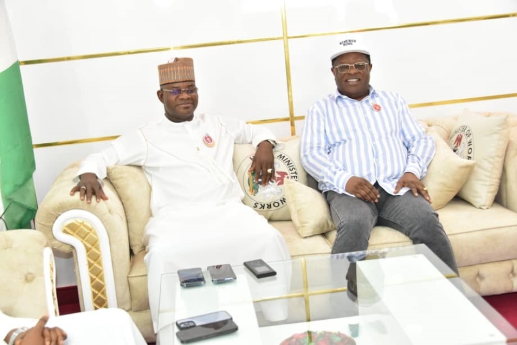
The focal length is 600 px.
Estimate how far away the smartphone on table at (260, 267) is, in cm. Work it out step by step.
Opposite edges: (243, 263), (276, 274)
Actual span across the line of sight ≈ 13.0 cm
Span in the image = √((276 − 243)² + (274 − 263)²) = 35 px
Distance from the camera = focal length × actual span / span in the image = 600 × 13.0 / 35 = 222.9 cm
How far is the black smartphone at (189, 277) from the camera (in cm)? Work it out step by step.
Opposite edges: (178, 279), (203, 275)
Actual span across the line of sight ≈ 9.2 cm
Span in the image = √((203 − 178)² + (279 − 275)²) = 25 px
Distance from the camera = focal length × actual span / span in the image = 600 × 9.2 / 25 = 220.8 cm
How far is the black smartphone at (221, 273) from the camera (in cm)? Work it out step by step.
Opposite edges: (209, 273), (235, 273)
Actual span across the line of sight ≈ 9.7 cm
Span in the image = 235 − 209 = 26 px
Distance from the camera = focal length × actual span / span in the image = 600 × 9.7 / 26 = 223.8 cm
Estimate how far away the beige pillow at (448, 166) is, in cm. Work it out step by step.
Opposite edges: (472, 160), (434, 209)
Actual span across the line of sight ≈ 30.4 cm
Span in the image = √((472 − 434)² + (209 − 160)²) = 62 px
Distance from the camera = focal length × actual span / span in the image = 600 × 30.4 / 62 = 294.2 cm
